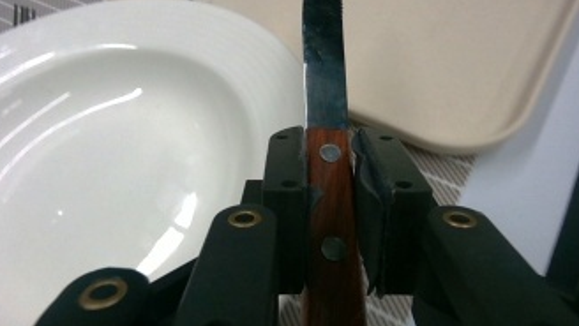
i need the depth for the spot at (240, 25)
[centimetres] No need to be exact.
19 centimetres
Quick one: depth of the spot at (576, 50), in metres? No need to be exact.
0.20 metres
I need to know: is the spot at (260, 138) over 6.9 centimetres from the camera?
yes
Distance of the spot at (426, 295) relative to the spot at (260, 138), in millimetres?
101 millimetres
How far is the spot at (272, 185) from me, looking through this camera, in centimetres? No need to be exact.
8 centimetres
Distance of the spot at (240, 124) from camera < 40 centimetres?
yes
